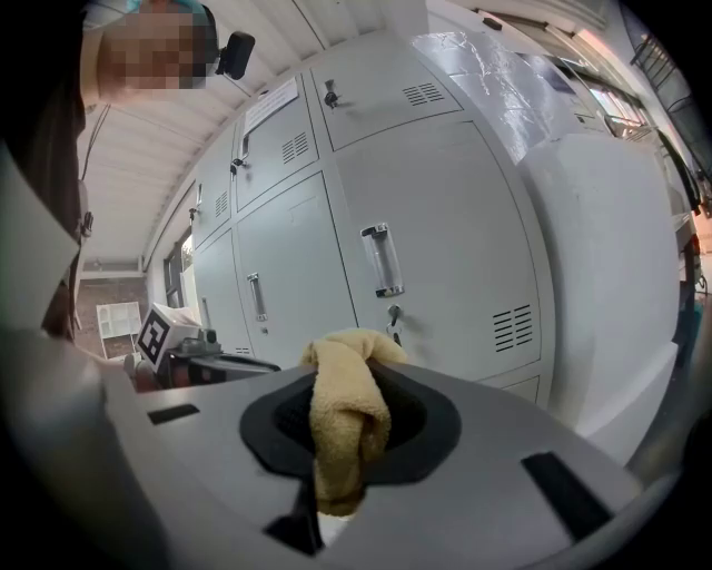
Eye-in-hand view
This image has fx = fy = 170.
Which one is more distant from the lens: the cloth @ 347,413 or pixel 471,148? pixel 471,148
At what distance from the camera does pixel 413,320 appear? 24.6 cm
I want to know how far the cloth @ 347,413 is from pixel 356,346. 4.0 cm
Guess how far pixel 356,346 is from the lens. 10.1 cm
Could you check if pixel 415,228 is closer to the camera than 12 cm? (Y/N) N
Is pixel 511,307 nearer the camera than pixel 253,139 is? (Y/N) Y
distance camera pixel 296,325 31.8 cm
